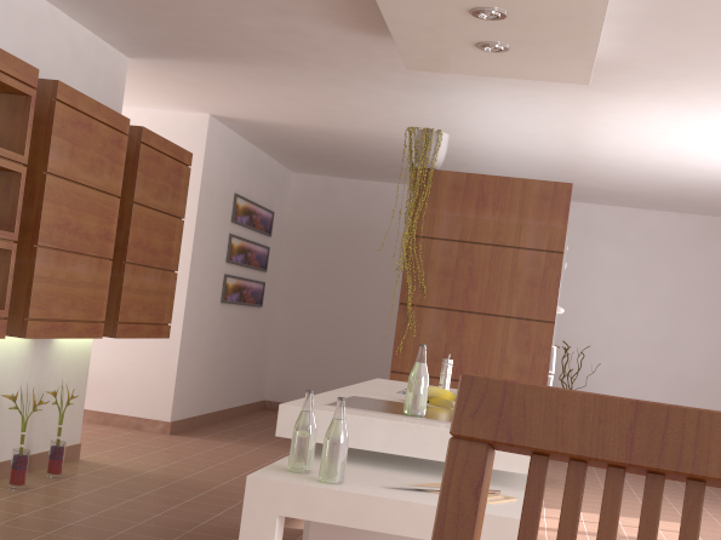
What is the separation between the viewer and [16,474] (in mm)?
5359

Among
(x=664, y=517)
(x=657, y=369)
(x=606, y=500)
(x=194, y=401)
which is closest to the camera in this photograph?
(x=606, y=500)

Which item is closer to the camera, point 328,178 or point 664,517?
point 664,517

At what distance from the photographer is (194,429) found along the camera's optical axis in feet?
28.8

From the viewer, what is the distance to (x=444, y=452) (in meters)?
3.18

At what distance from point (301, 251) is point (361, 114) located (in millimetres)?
3815

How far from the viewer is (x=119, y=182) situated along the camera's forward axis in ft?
18.9

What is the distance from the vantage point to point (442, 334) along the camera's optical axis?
622 cm

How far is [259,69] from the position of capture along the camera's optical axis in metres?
6.52

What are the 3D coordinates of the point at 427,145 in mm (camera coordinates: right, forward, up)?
(383, 6249, 715)

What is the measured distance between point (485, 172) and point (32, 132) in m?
5.33

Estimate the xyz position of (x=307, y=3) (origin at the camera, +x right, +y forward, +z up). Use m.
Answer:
(-0.25, 4.99, 1.23)

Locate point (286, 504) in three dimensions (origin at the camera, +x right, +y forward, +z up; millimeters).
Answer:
(-192, 2767, -610)

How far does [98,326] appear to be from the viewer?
225 inches

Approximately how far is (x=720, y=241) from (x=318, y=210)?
4.00 meters

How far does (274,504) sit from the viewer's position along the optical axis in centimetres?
277

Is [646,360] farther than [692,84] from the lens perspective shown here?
Yes

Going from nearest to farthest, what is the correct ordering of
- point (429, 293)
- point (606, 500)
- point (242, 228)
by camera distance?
1. point (606, 500)
2. point (429, 293)
3. point (242, 228)

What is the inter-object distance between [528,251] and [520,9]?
2.17m

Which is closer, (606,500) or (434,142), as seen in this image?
(606,500)

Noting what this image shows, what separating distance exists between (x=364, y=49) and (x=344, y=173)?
513 centimetres

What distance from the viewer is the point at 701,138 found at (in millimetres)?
6966

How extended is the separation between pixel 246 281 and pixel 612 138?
3.91m
